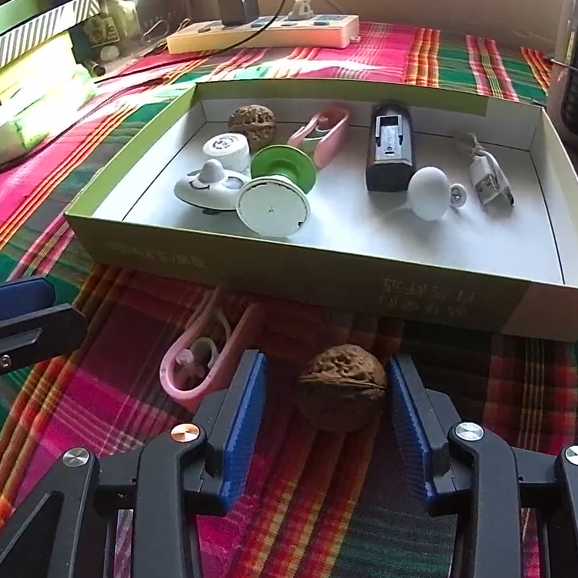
Scrolling through this picture from its lower end, which of the walnut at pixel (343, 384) or the pink clip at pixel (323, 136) do you come across first?

the walnut

Which half of the frame is the worse place to drop a tool that must not touch the part of the shallow cardboard box at pixel (519, 288), left or right?

right

Plotting raw top-origin pixel (x, y) centers on a standard y-up chart, which point sits nearer the chart's top, the pink clip or the walnut?

the walnut

